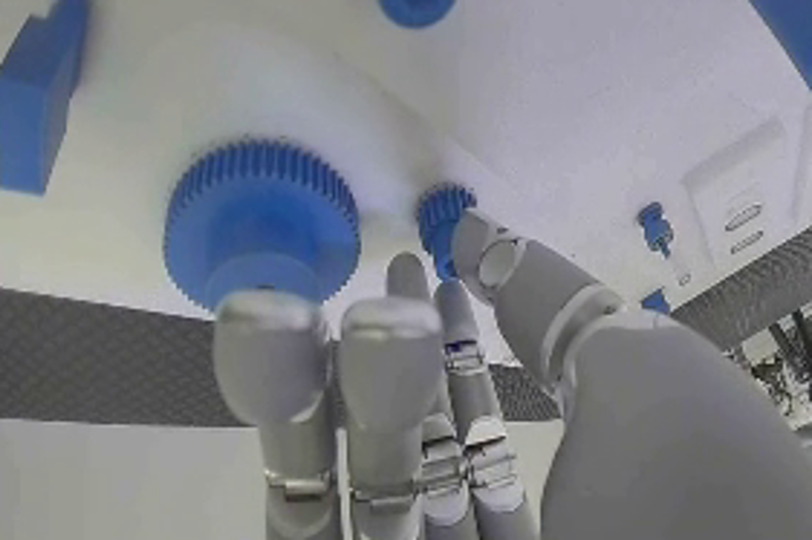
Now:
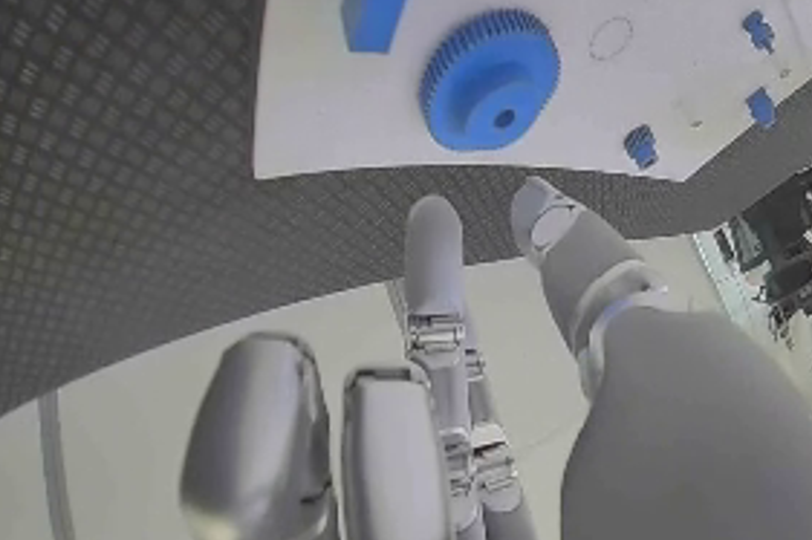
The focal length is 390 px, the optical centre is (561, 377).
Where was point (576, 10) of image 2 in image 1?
[381, 162]
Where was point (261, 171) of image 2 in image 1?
[7, 283]
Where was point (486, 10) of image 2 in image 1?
[248, 140]
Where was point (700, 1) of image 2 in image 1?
[575, 178]
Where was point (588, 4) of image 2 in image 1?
[398, 156]
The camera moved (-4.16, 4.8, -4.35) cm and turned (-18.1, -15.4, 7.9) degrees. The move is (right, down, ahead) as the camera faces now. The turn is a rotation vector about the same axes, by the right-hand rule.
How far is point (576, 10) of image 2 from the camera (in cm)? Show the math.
Match in image 1: (381, 162)
Lens distortion: too large to triangulate
Estimated depth ≈ 13.6 cm
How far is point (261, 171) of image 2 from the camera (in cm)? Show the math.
Match in image 1: (7, 283)
Lens distortion: too large to triangulate
Estimated depth ≈ 12.6 cm
